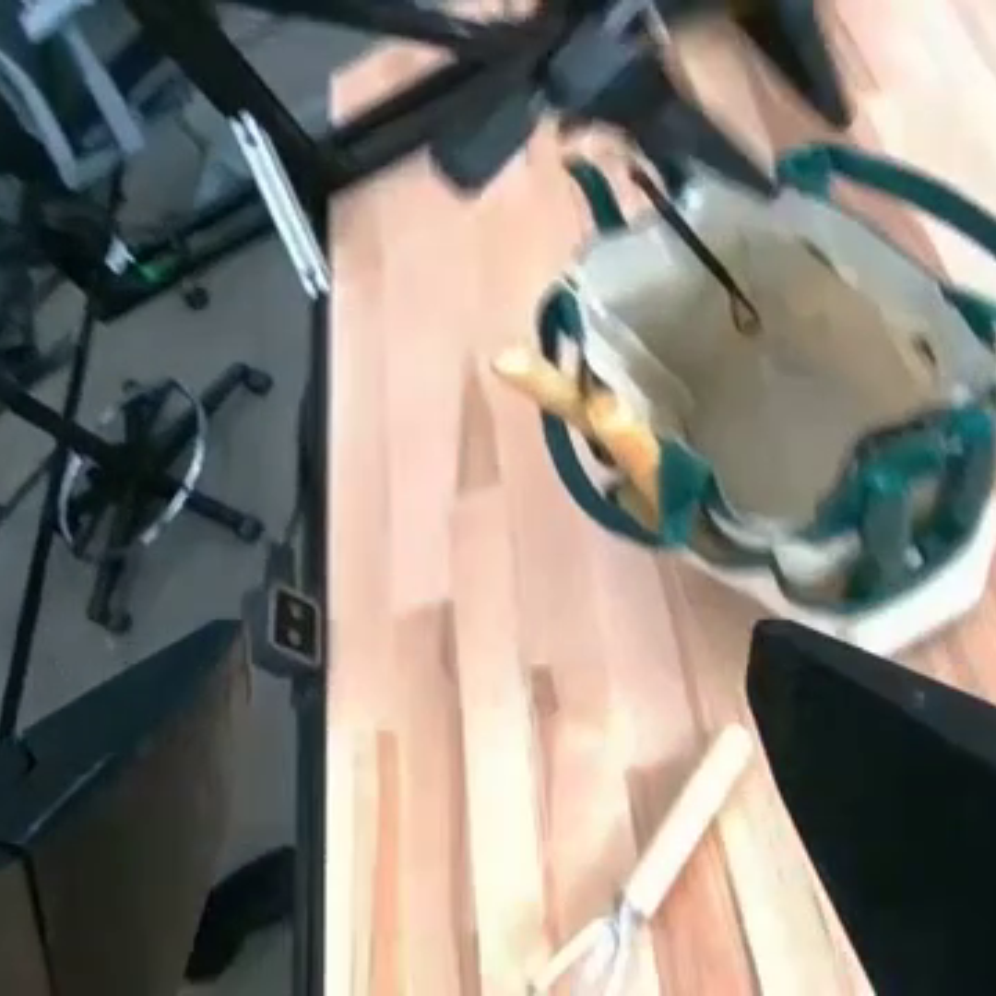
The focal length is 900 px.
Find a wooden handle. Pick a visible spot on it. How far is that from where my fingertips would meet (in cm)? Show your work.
Where the fingertips would meet: pixel (519, 653), depth ≈ 10.9 cm
Wooden handle: pixel (706, 789), depth ≈ 40.6 cm
Forward = object depth − fingertip depth = 40.6 − 10.9 = 29.7 cm
Right of the fingertips ≈ 11.4 cm
Down from the fingertips ≈ 11.3 cm
Total distance = √(forward² + right² + down²) = √(29.7² + 11.4² + 11.3²) = 33.8 cm
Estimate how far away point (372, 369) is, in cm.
68.0
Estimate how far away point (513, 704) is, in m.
0.50
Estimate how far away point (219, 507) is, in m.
1.96
